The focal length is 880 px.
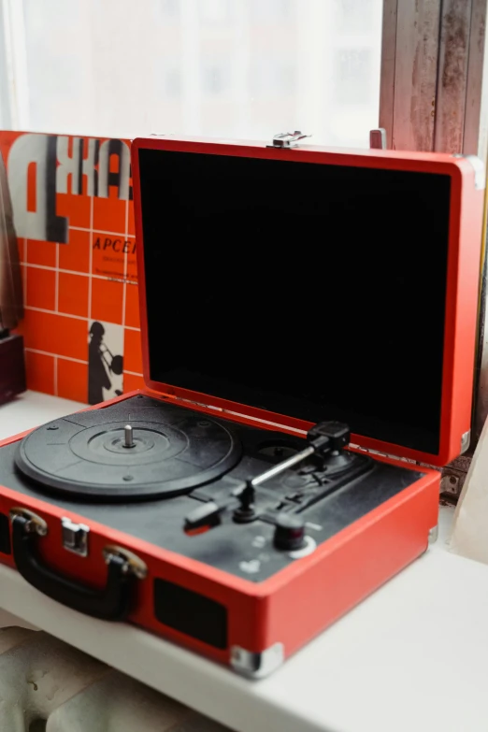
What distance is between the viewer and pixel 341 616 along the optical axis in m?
0.95

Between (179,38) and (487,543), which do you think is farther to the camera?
(179,38)

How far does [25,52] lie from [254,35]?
1.82 feet

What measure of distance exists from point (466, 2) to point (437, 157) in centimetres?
32

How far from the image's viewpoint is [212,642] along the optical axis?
86 cm

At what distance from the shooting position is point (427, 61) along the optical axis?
121 centimetres

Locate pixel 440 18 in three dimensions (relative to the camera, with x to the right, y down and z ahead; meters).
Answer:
(0.27, -0.47, 1.18)

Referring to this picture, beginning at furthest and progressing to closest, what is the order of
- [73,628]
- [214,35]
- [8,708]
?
[214,35] → [8,708] → [73,628]

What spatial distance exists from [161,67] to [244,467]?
0.82 meters

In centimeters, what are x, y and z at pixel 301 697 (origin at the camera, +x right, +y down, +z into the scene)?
(5, 31, 83)

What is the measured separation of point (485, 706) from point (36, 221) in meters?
1.19

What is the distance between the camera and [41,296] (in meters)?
1.68

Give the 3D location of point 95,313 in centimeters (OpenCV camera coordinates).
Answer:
(-27, -10, 160)

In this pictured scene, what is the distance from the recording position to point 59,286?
1649 mm

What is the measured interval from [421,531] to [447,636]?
150 mm

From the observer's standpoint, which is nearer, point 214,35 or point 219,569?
point 219,569

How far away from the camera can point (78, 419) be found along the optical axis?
47.7 inches

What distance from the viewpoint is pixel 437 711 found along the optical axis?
83 centimetres

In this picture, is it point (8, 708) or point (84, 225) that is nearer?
point (8, 708)

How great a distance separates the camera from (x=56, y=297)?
1657 millimetres

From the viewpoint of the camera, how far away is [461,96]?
3.92 ft

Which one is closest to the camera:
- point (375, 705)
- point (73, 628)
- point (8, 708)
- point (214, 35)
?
point (375, 705)

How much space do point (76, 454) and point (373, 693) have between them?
0.47 m
